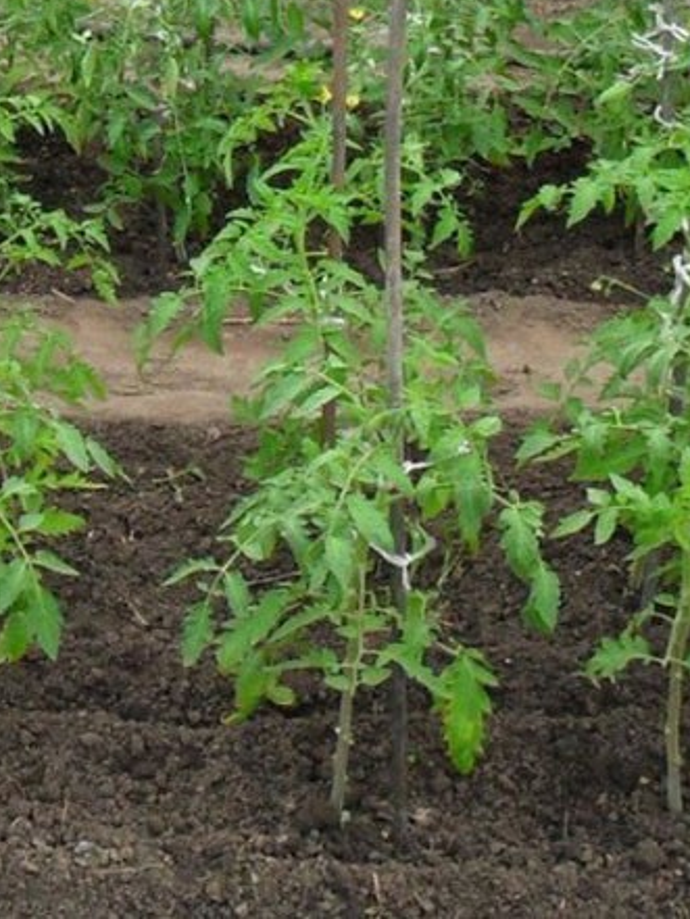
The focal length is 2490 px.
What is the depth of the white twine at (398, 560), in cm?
344.5
